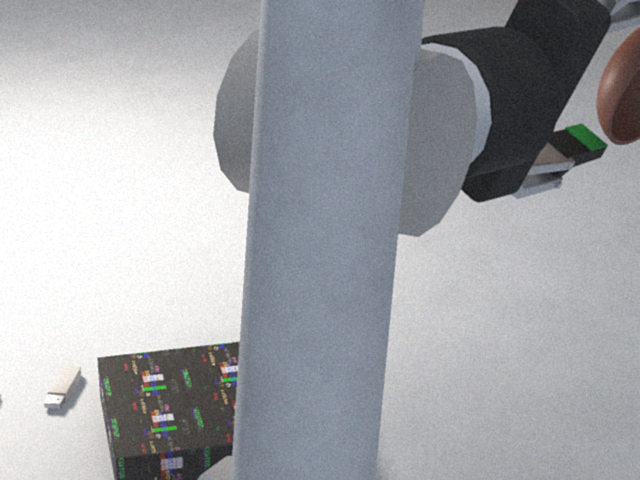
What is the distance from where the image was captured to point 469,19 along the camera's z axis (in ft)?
6.45

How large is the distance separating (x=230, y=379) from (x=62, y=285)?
10.64 inches

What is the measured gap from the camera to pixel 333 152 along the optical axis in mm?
625

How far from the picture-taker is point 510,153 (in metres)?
0.78

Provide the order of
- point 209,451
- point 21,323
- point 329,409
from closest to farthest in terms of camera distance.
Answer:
point 329,409, point 209,451, point 21,323

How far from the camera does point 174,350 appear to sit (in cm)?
109.4

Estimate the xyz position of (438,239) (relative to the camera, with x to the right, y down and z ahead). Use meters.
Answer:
(0.103, 0.000, 1.348)

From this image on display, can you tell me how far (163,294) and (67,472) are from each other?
26.6 cm

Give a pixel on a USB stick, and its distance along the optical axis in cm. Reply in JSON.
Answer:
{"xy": [63, 387], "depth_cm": 110.1}

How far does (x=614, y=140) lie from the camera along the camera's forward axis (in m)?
0.93

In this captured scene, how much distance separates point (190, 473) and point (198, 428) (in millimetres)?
31

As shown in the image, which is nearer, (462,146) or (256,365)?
(256,365)

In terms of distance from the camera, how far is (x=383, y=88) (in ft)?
2.04

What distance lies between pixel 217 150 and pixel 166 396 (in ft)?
1.12

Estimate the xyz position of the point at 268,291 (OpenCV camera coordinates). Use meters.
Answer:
(-0.022, 0.022, 0.651)

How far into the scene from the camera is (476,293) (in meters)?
1.25

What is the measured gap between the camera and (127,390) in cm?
104.3

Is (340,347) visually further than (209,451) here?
No
